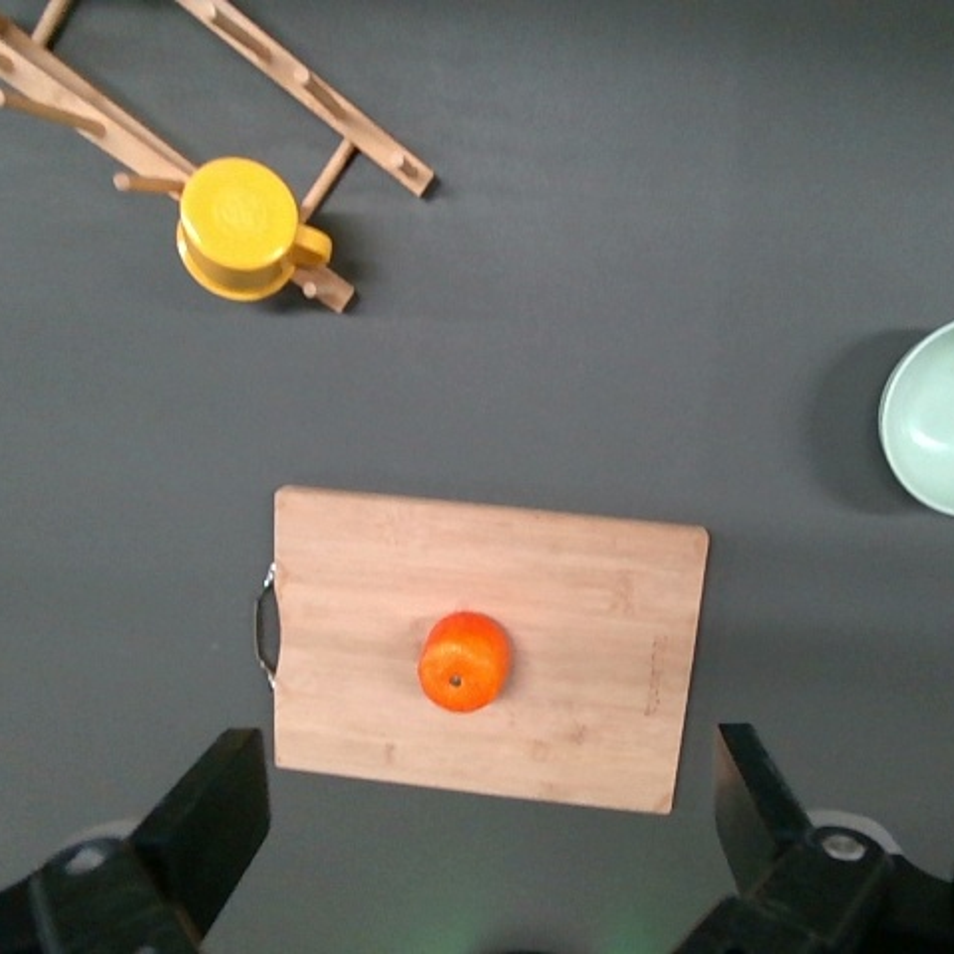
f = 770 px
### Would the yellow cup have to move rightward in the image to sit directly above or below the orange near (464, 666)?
yes

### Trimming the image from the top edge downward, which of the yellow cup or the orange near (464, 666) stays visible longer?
the orange

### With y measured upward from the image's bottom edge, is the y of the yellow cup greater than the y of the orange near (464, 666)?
yes

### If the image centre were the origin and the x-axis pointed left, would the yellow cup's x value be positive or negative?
positive

